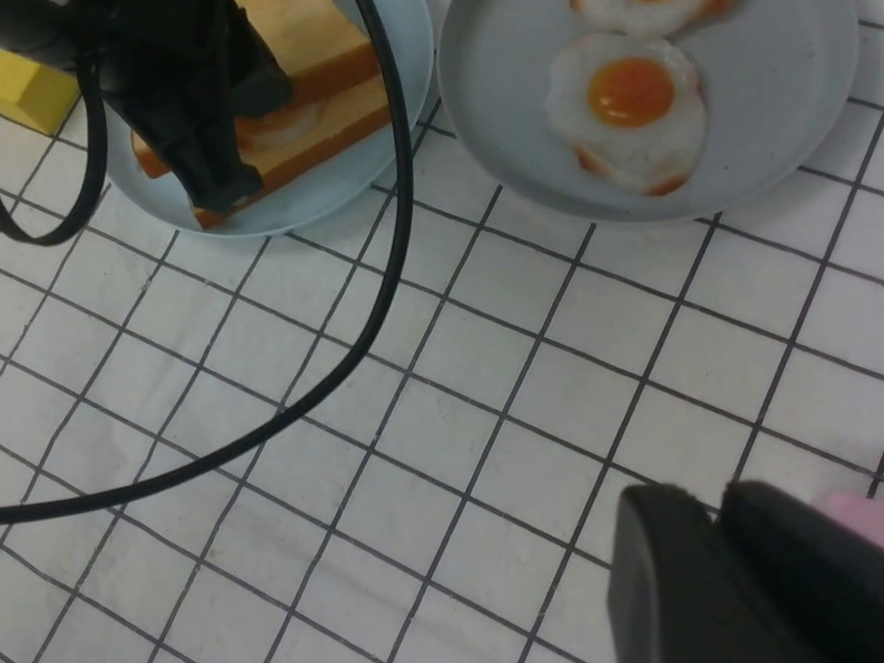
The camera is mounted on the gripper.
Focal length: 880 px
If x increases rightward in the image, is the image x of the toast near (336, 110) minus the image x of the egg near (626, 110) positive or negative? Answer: negative
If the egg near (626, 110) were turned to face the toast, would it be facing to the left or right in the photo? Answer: left
